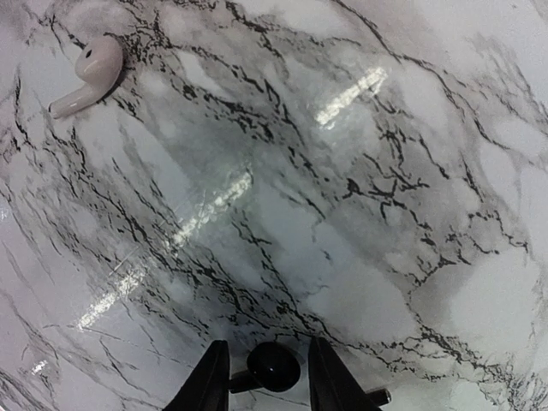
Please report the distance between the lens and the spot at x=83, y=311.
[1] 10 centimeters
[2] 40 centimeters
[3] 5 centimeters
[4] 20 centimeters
1
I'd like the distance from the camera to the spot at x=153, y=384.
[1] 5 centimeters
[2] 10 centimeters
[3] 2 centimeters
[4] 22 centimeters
2
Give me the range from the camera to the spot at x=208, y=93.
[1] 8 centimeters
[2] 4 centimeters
1
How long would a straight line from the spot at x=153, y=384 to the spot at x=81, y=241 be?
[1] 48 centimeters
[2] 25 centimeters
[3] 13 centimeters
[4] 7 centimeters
4
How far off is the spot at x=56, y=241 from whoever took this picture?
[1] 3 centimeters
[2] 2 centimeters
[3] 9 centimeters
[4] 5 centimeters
3
